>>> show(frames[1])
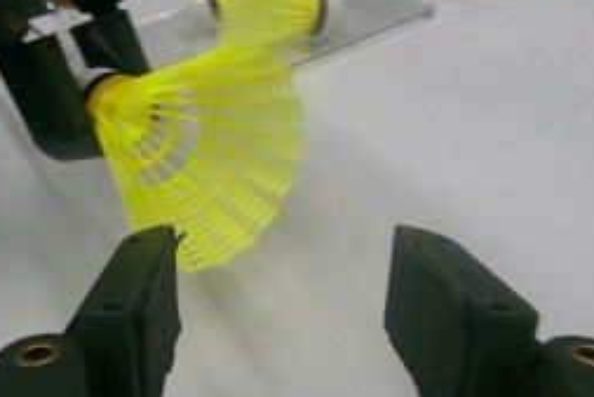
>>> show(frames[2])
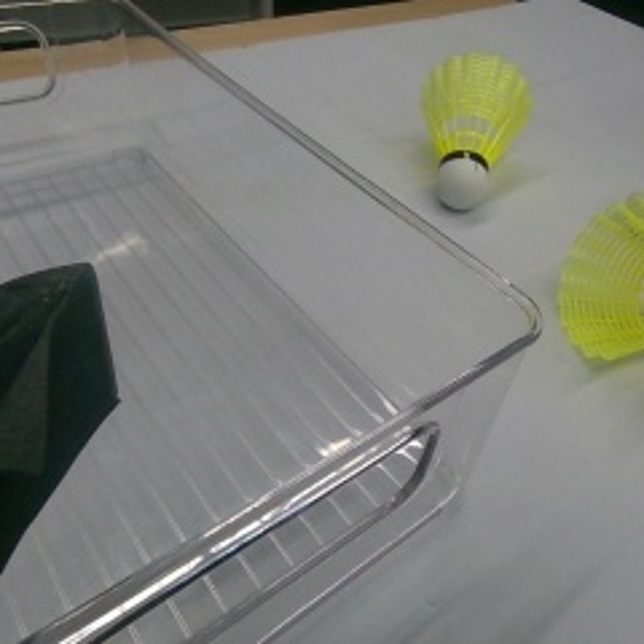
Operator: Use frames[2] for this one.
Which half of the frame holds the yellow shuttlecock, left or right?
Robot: right
